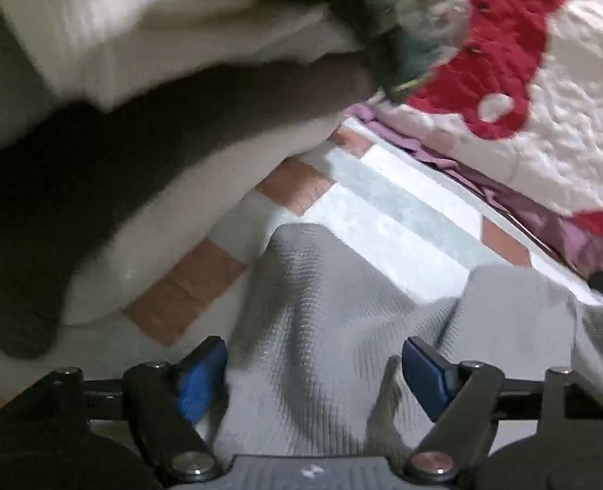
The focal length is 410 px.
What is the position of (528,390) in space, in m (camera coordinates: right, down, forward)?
(0.057, 0.037, 0.087)

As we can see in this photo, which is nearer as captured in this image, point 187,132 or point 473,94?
point 187,132

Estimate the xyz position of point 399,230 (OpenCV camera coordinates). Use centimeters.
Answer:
(7.4, -1.1, 30.6)

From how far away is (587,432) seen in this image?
0.195 feet

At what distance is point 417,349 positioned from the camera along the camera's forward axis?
0.133 metres

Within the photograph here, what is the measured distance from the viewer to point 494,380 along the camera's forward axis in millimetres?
91

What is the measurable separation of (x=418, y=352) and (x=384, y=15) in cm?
10.4

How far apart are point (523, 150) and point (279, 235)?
0.327 metres

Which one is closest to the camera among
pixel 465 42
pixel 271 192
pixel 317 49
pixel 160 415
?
pixel 160 415

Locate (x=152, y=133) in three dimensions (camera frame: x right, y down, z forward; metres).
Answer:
(-0.048, -0.036, 0.122)

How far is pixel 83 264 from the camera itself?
0.113m

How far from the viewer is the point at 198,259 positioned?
20.3cm

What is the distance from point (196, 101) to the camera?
0.136 metres

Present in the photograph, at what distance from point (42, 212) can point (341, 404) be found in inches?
5.37

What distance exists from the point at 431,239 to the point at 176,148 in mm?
236

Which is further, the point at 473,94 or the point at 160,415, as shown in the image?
the point at 473,94

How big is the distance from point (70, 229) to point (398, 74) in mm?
97

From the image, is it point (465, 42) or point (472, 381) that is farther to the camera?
point (465, 42)

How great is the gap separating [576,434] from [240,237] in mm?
194

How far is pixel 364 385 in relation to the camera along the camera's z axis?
177mm

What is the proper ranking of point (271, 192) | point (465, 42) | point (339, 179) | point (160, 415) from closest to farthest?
1. point (160, 415)
2. point (271, 192)
3. point (339, 179)
4. point (465, 42)

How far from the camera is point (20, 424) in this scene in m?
0.062

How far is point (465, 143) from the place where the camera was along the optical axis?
0.431 meters
